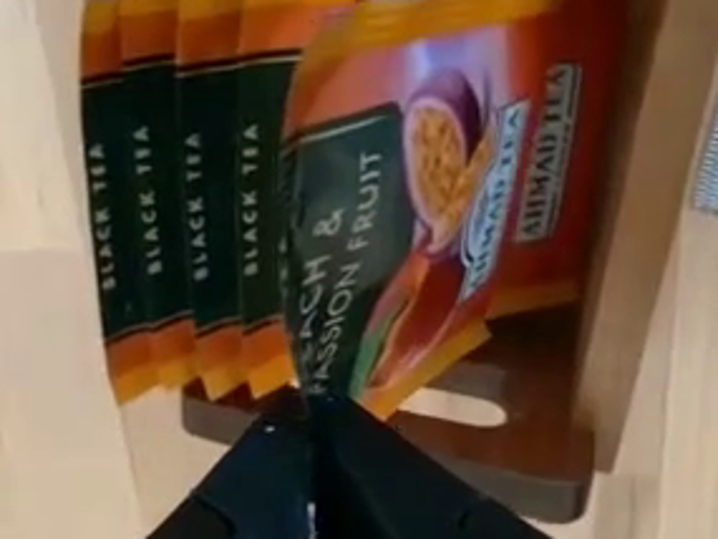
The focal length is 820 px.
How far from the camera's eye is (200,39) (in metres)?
0.110

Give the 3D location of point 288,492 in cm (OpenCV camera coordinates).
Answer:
(-0.7, 2.0, 7.4)

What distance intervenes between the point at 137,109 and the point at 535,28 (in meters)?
0.059

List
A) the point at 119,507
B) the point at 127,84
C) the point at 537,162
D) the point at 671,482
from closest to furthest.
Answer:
1. the point at 127,84
2. the point at 537,162
3. the point at 671,482
4. the point at 119,507

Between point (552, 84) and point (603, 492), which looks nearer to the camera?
point (552, 84)

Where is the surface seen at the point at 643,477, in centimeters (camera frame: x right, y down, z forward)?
(6.2, 4.6, 19.0)

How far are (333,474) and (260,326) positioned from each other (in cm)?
4.0

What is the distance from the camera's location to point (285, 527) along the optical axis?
0.067m

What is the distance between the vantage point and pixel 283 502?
2.82 inches

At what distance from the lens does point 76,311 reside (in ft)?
0.697

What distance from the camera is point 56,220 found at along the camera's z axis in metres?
0.204

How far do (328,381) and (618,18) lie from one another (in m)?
0.072

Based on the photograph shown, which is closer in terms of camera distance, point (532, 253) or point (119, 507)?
point (532, 253)

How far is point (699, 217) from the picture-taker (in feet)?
0.551

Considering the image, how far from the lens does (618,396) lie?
0.139m

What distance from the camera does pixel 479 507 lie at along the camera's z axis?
0.073m
